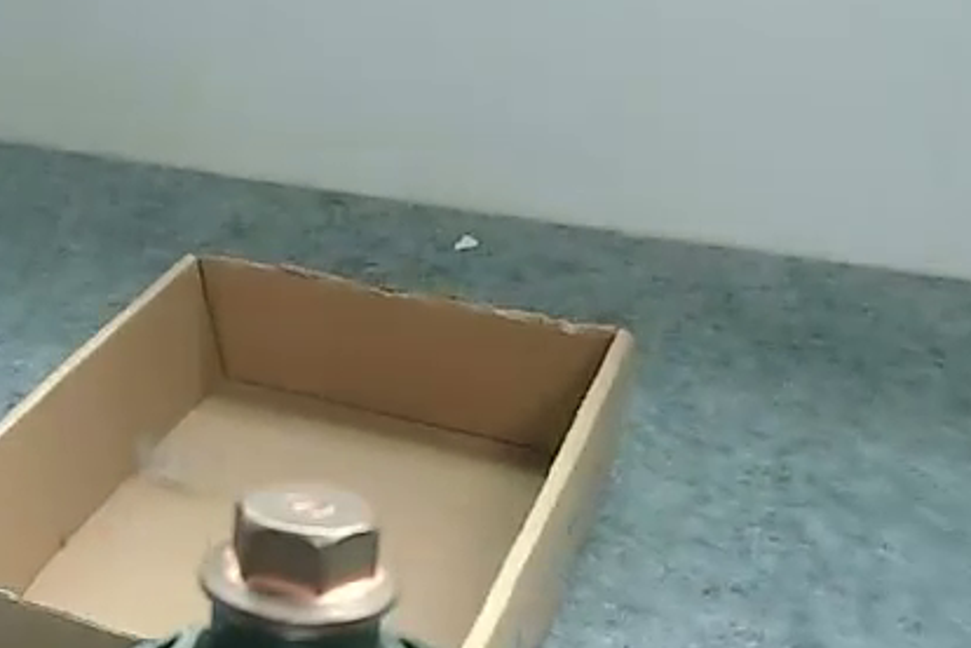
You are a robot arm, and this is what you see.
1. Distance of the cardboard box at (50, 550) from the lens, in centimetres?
31.9 centimetres
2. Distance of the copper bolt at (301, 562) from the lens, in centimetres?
10.6 centimetres
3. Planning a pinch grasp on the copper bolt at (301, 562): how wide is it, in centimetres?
1.9 centimetres
